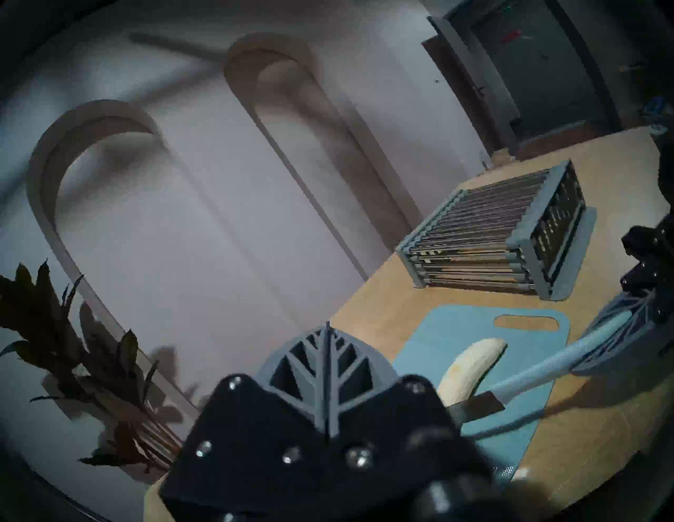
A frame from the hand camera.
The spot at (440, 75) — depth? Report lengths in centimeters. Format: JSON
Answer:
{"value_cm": 283.9}
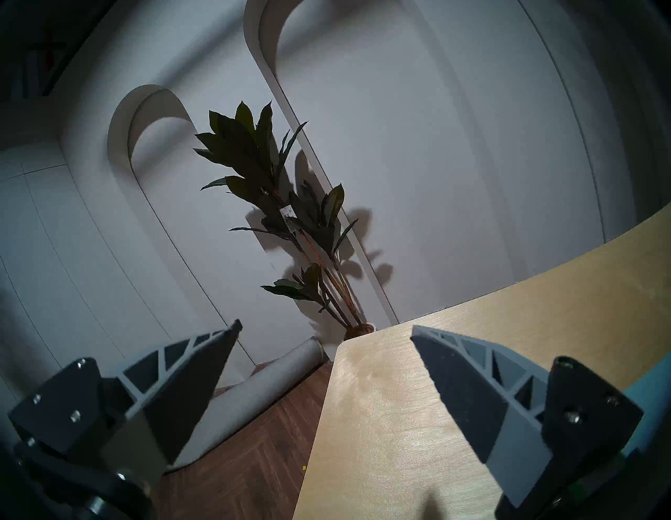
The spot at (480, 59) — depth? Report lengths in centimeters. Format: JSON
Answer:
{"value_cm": 97.3}
